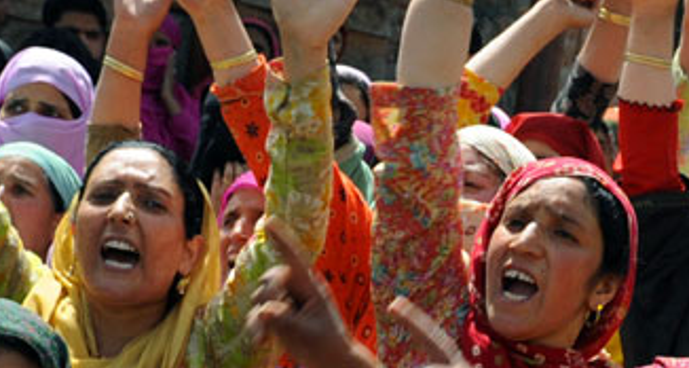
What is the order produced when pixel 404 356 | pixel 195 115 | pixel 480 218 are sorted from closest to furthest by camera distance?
pixel 404 356
pixel 480 218
pixel 195 115

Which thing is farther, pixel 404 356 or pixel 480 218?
pixel 480 218

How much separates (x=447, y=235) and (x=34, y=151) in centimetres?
139

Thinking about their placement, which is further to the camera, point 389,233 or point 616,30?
point 616,30

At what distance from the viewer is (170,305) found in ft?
9.12

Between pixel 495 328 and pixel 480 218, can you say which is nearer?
pixel 495 328

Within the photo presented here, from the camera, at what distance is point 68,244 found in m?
2.84

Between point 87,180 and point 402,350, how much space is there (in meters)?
0.79

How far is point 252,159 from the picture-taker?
10.4ft

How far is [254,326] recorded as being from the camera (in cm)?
198

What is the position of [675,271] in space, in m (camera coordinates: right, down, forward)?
(0.78, 0.21, 3.12)

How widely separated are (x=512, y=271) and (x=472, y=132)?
903 millimetres

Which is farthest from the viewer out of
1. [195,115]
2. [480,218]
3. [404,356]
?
[195,115]

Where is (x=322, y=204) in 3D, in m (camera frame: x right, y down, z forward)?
(-0.04, 0.04, 2.59)

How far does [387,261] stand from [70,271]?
72 centimetres

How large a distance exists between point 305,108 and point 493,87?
1405 mm

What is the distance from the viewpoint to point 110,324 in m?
2.74

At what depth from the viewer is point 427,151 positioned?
247 centimetres

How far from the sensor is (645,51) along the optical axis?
313cm

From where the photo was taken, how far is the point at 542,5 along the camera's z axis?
12.9ft

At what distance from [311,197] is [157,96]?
2.91 meters

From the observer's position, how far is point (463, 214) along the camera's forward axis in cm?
316

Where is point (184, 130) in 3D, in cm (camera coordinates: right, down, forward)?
(-64, -22, 538)
